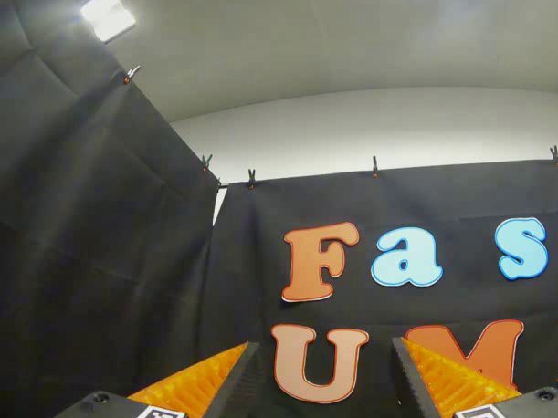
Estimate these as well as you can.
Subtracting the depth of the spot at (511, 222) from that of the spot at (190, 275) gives 29.8 cm.
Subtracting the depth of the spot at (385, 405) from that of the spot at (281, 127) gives 166.1 cm.
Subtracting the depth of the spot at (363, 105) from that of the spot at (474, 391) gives -195.4 cm.
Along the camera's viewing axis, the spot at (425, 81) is 191.4 cm out.
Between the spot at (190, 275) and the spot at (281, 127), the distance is 164.0 cm.
